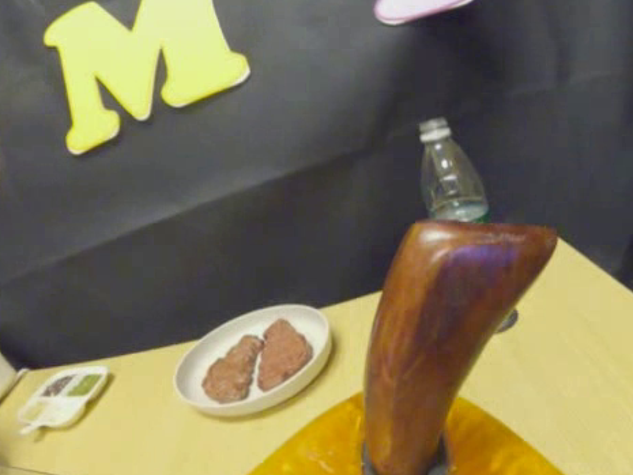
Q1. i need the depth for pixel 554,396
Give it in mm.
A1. approx. 277 mm

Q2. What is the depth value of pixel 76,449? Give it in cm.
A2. approx. 41.5 cm

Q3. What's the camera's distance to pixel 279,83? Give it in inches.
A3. approx. 24.3 in

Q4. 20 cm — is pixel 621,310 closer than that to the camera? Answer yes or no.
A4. no

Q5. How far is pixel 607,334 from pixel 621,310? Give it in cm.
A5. approx. 3.9 cm

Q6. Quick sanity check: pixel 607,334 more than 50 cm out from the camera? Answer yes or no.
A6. no

